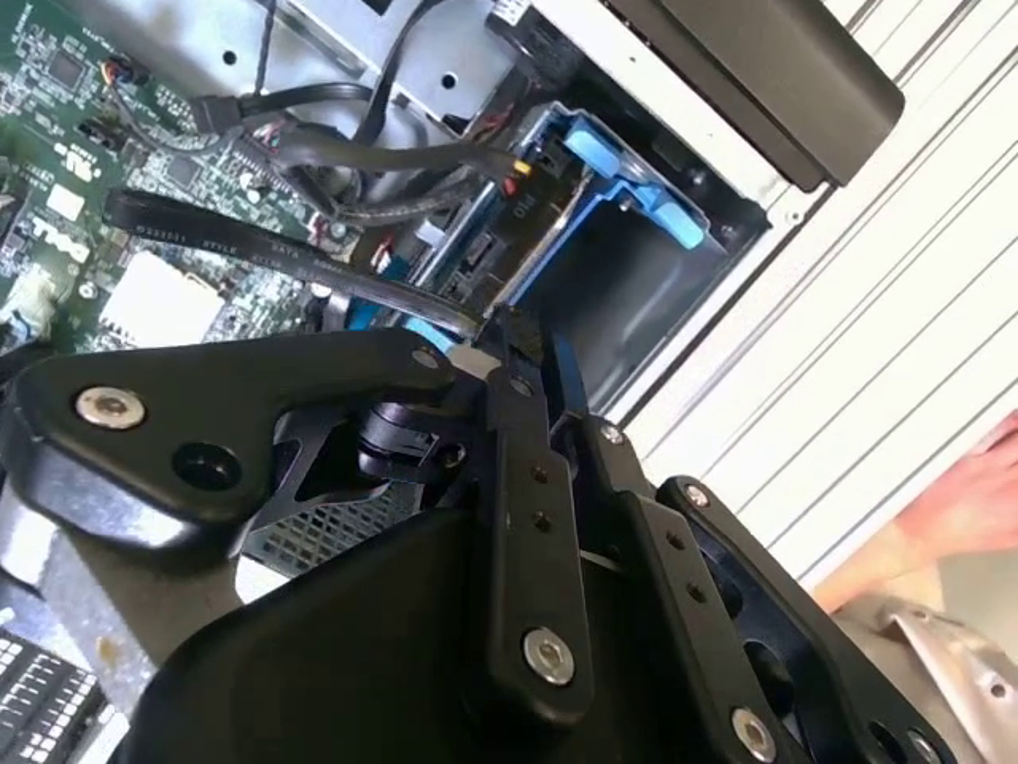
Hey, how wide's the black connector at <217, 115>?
0.018 m

